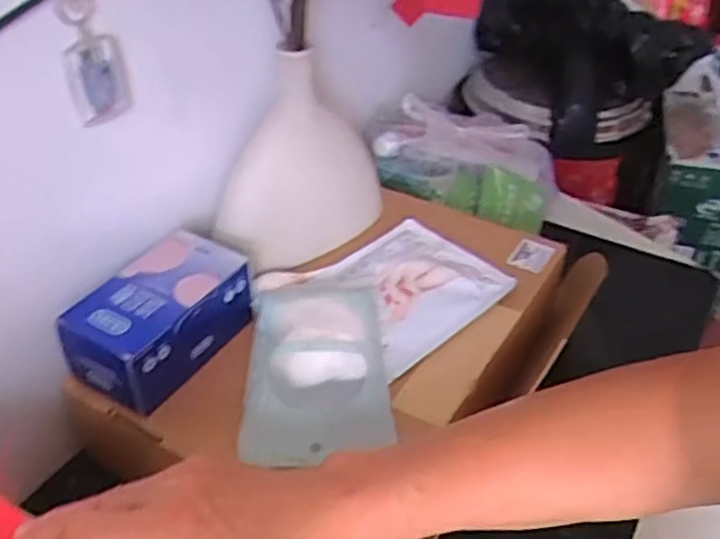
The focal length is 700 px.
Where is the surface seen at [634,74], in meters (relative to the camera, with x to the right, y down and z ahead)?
(0.314, -0.222, 0.820)

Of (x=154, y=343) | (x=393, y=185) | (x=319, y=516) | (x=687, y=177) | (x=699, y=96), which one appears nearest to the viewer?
(x=319, y=516)

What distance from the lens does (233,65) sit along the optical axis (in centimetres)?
50.5

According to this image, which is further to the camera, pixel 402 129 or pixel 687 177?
pixel 687 177

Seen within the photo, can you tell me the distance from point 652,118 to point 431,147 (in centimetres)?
32.6

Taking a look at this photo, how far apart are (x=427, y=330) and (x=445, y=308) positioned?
1.13 inches

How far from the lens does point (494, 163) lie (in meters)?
0.735

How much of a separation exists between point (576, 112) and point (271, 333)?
1.690ft

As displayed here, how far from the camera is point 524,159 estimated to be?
0.758 meters

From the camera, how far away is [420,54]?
87.6 cm

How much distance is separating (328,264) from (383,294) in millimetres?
62

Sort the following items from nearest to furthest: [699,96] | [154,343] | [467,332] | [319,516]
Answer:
[319,516]
[154,343]
[467,332]
[699,96]

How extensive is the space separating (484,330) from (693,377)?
182 mm

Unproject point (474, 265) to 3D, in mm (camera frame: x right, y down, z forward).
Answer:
(96, -3, 590)

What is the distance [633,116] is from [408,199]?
0.359m

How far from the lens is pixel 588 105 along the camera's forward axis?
0.834m

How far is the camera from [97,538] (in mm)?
303

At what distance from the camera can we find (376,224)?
640 millimetres

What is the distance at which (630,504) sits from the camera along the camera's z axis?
373mm

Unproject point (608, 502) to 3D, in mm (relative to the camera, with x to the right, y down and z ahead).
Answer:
(134, 126, 373)

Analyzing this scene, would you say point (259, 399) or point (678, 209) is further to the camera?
point (678, 209)

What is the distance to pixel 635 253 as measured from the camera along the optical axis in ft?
2.479

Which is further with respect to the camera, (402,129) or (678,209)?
(678,209)
